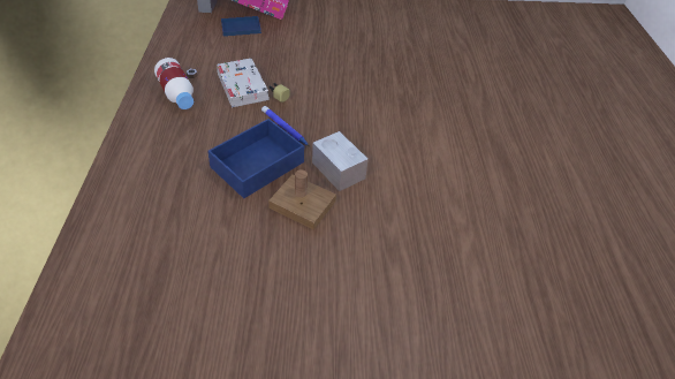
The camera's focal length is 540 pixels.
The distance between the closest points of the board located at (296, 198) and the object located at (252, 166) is 22 mm.
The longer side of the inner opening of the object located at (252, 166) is 122 mm.
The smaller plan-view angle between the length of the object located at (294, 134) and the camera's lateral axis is 48°.
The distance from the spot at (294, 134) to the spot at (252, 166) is 103 mm.
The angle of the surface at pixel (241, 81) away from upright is 90°.
